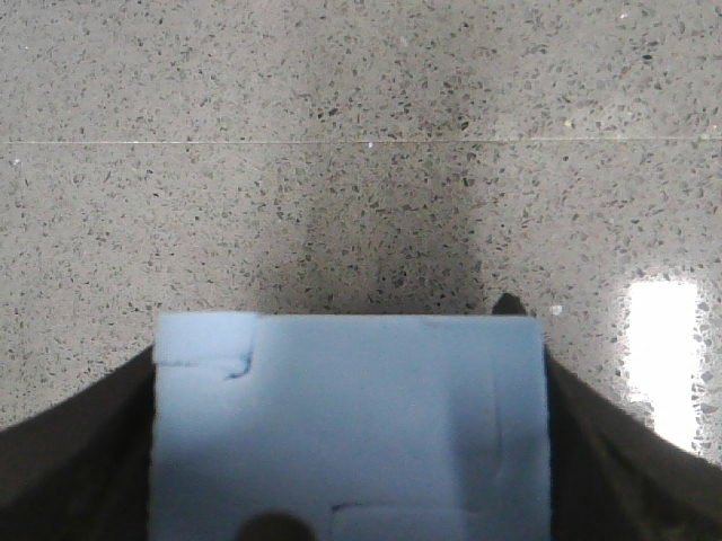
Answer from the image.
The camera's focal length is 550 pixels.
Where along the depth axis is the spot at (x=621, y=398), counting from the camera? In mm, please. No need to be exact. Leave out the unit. 185
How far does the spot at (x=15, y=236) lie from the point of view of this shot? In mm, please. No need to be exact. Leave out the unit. 272
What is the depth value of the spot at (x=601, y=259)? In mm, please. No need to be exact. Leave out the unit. 192
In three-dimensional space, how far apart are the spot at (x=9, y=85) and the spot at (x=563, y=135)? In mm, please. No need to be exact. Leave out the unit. 272
